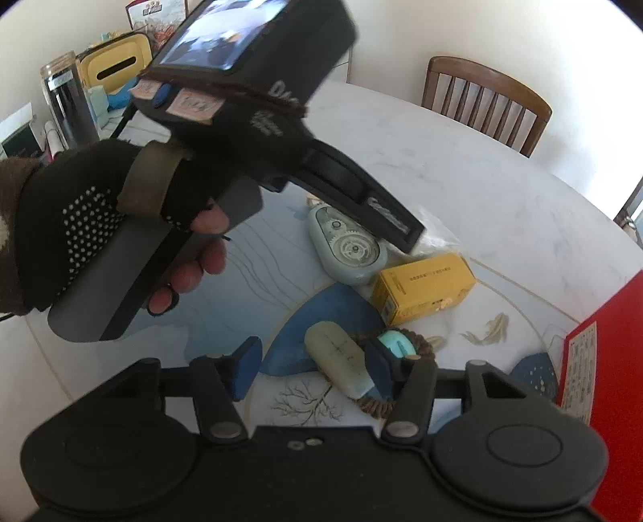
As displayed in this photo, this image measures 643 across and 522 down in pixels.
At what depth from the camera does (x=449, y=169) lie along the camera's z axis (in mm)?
331

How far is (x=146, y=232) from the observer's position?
0.347 feet

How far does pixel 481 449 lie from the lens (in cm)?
4.5

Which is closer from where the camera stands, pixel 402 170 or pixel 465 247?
pixel 465 247

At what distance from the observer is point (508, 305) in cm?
22.2

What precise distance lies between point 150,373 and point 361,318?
0.159 meters

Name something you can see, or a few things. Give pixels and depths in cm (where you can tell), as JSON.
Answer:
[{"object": "pale oval case", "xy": [342, 361], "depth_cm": 16.7}, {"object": "woven coaster", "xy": [424, 347], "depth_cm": 18.3}, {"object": "red box", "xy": [603, 349]}, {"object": "yellow box", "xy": [424, 287], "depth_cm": 19.1}, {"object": "dispenser", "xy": [350, 249], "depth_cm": 22.9}]

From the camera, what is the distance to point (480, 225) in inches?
10.88

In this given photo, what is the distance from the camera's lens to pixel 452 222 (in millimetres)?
275

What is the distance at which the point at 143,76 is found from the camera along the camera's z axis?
102mm

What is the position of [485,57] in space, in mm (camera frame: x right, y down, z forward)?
(589, -751, 705)

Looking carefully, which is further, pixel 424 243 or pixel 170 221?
pixel 424 243

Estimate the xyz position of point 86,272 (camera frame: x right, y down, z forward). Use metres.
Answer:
(-0.090, -0.001, 0.093)

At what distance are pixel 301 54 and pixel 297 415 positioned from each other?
0.186 meters

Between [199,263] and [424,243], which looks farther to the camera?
[424,243]

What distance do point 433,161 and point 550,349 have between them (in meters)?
0.259

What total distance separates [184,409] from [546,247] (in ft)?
1.254

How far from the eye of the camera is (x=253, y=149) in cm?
9.8
